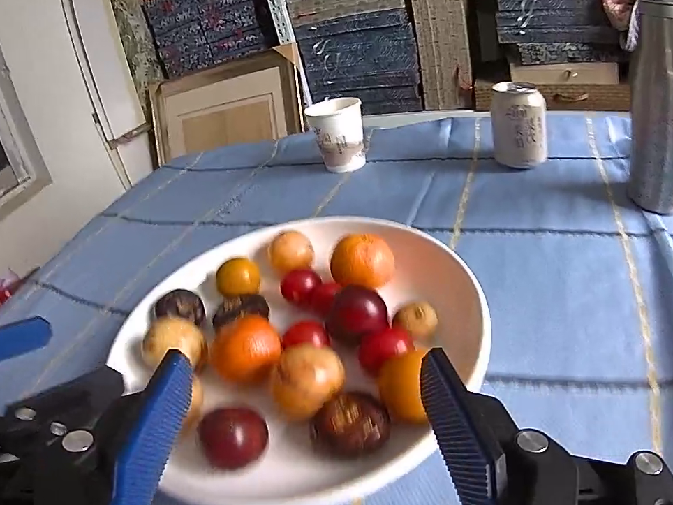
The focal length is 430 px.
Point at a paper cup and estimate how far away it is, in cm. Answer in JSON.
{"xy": [338, 118], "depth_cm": 50.8}
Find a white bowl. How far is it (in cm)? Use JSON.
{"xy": [291, 478], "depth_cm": 20.5}
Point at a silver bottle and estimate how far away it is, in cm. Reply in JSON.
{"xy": [655, 61], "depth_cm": 25.4}
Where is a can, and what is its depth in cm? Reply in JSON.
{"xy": [516, 103], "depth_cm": 40.3}
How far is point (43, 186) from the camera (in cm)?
127.7
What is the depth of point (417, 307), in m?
0.26
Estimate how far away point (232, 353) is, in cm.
25.4
